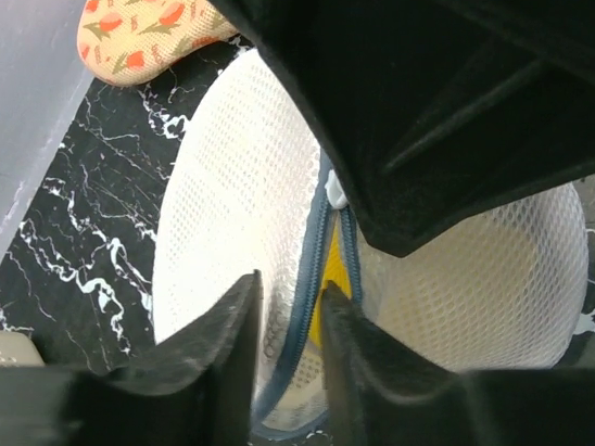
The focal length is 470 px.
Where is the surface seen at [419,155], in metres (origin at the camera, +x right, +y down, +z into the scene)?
(0.025, -0.014, 0.095)

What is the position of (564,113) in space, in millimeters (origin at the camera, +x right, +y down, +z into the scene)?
(44, -18, 78)

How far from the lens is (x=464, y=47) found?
2.92 inches

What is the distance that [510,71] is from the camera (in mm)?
71

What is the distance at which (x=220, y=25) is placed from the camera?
1.252 ft

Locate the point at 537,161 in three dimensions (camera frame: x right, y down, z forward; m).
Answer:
(0.044, -0.011, 0.086)

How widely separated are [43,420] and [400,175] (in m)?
0.083

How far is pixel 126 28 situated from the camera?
1.450 ft

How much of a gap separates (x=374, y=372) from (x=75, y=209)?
0.478 metres

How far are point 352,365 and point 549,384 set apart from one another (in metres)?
0.050

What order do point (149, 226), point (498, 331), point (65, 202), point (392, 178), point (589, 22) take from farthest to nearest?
point (65, 202)
point (149, 226)
point (498, 331)
point (392, 178)
point (589, 22)

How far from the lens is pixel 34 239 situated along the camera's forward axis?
0.517 m

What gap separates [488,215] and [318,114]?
0.301 feet

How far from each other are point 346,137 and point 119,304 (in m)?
0.369

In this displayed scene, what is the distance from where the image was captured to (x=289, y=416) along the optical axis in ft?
0.470

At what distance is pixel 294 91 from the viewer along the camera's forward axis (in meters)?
0.082

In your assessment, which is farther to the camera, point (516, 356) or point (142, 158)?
point (142, 158)

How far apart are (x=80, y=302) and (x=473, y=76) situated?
446 millimetres

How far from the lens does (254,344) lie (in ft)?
0.430

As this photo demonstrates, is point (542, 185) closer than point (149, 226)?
Yes

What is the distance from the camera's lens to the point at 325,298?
12.4 centimetres

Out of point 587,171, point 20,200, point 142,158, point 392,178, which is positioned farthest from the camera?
point 20,200

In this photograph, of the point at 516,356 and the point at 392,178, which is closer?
the point at 392,178
